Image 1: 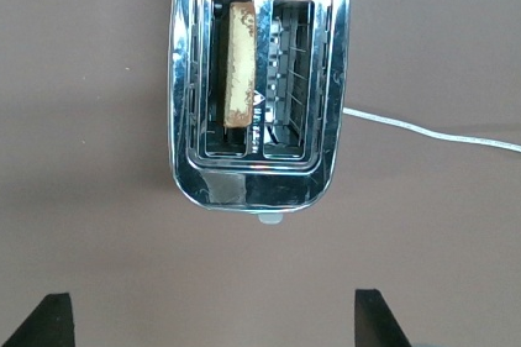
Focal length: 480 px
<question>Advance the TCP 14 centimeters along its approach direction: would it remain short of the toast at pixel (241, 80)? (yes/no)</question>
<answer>yes</answer>
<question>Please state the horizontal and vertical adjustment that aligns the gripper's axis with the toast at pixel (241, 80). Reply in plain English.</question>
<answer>0.9 centimeters right and 6.9 centimeters up to line up with the toast at pixel (241, 80).</answer>
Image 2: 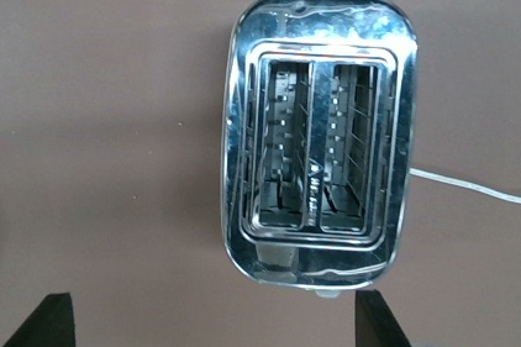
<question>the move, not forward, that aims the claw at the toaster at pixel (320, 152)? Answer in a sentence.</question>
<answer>I'd say 7.4 centimeters right and 1.1 centimeters up.</answer>
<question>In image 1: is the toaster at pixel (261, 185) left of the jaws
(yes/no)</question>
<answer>no</answer>
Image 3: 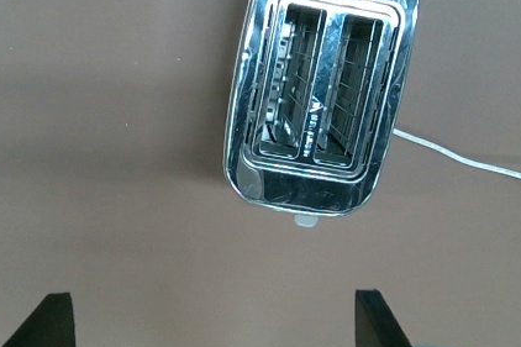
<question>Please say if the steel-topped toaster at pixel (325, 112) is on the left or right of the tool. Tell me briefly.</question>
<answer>From what I can see, right.</answer>
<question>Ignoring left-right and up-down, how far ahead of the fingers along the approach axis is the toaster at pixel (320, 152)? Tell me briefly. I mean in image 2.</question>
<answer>Looks like 23.1 centimeters.</answer>
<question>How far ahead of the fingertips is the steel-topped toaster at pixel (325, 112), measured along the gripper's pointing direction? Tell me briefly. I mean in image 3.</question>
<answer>Something like 28.9 centimeters.</answer>
